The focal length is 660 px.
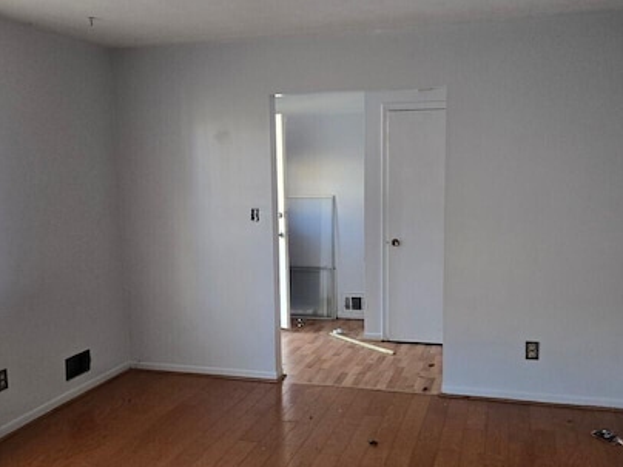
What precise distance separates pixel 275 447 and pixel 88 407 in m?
1.33

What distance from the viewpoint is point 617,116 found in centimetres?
363

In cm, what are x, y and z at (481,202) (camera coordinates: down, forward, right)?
(-18, 390, 101)

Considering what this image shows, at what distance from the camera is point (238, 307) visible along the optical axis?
176 inches

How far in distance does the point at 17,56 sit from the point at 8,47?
3.1 inches

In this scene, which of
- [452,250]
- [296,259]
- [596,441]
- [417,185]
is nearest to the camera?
[596,441]

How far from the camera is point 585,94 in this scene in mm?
3671

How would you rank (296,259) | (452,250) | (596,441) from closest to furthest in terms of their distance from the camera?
(596,441)
(452,250)
(296,259)

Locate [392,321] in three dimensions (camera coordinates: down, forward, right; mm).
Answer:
(744, 5504, 684)

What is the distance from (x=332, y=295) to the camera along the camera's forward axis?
6425 mm

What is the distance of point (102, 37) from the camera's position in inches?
162

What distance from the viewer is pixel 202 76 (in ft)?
14.3

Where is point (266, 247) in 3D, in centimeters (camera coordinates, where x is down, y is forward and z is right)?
(9, 435, -30)

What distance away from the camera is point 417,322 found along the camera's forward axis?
5.44 m

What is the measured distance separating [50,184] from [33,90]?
1.78 feet

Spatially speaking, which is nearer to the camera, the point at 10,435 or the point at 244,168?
the point at 10,435

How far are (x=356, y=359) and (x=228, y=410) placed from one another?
1.34 meters

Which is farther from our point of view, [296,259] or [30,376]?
[296,259]

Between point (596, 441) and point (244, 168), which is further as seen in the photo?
point (244, 168)

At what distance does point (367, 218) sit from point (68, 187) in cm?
243

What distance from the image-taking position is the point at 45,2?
320 centimetres

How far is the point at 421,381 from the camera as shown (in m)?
4.42

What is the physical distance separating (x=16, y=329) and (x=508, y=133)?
3008mm
